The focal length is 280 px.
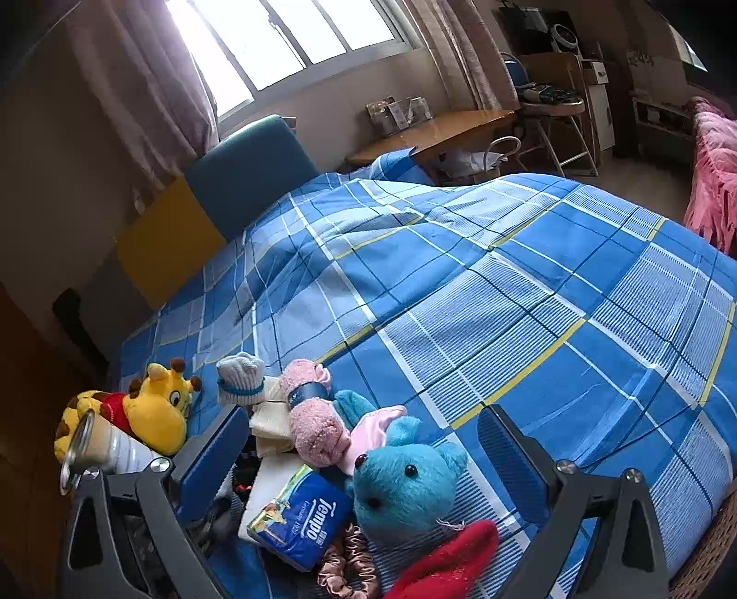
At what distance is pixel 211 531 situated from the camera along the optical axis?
0.523 ft

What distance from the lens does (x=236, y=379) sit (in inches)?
10.36

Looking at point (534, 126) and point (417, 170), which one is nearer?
point (417, 170)

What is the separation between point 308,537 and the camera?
0.150 meters

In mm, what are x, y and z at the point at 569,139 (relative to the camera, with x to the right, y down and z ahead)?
(1216, -1070, 1063)

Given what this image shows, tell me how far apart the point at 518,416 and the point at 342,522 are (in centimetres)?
15.8

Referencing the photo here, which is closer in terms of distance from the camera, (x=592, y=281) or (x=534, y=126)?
(x=592, y=281)

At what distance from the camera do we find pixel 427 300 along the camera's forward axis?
0.320m

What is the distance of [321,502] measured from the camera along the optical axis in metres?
0.176

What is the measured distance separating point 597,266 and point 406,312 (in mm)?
236

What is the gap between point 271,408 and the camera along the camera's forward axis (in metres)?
0.271

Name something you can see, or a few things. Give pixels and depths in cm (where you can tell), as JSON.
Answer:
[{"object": "wooden desk", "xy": [442, 132], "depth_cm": 76.2}, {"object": "blue Tempo tissue pack", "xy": [300, 516], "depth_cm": 16.0}, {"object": "teal plush bear", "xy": [406, 484], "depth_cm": 14.7}, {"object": "pink fuzzy roll", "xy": [313, 415], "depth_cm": 22.6}, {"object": "pinkish-brown scrunchie", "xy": [346, 572]}, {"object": "bed", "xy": [461, 286], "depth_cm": 31.0}]

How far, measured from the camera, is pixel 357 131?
103.7cm

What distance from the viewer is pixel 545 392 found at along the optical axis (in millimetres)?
190

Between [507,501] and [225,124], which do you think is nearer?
[507,501]

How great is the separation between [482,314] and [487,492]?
0.570ft

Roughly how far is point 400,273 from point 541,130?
4.530 feet

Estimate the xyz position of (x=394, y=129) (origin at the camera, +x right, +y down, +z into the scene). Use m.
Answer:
(0.140, -0.834, 1.019)
